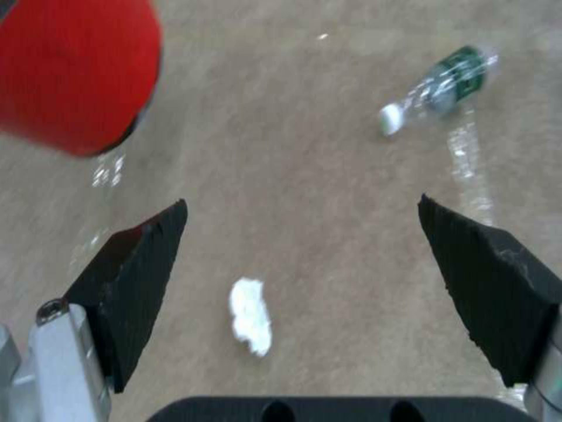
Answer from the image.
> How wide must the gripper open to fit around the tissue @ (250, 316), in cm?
4.4 cm
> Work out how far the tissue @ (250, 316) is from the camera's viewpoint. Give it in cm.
33.4 cm
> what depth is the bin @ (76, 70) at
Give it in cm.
21.0 cm
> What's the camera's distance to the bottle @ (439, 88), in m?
0.399 m
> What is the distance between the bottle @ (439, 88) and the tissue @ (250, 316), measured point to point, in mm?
348 mm
